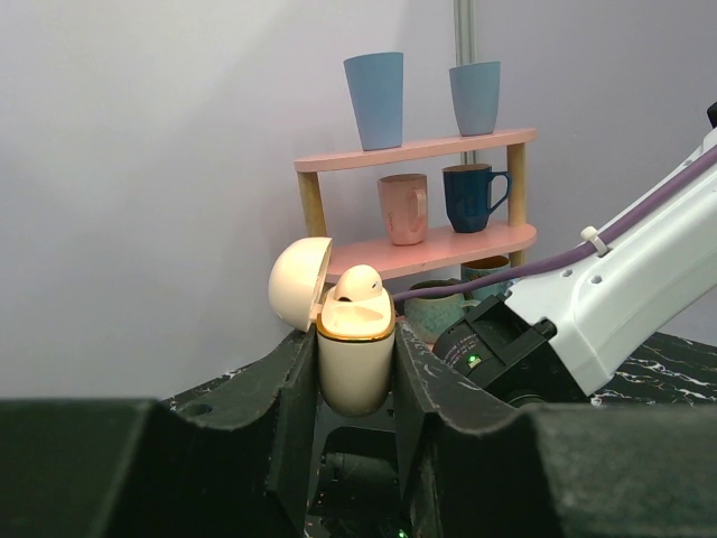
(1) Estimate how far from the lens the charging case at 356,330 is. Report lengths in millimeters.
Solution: approx. 117 mm
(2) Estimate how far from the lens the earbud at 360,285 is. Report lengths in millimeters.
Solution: approx. 128 mm
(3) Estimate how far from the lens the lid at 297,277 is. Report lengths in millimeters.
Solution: approx. 123 mm
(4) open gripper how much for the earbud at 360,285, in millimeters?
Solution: approx. 14 mm
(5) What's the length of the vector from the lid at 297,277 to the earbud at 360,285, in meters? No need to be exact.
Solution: approx. 0.02 m
